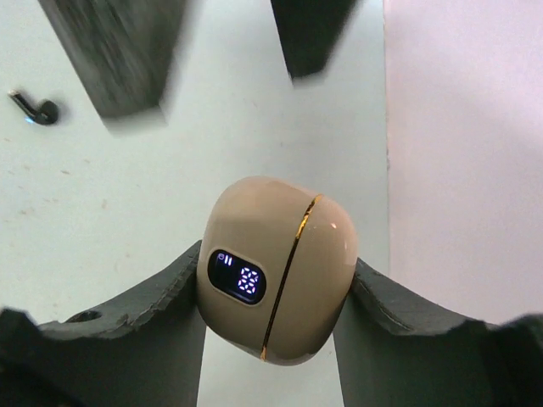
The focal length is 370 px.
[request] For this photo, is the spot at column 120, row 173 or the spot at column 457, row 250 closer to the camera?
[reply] the spot at column 120, row 173
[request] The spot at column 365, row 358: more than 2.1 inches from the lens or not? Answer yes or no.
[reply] yes
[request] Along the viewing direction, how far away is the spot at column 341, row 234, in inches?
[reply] roughly 3.7 inches
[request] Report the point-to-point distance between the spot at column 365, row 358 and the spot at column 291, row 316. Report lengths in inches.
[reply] roughly 0.8 inches
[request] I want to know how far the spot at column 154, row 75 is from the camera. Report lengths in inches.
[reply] roughly 2.4 inches
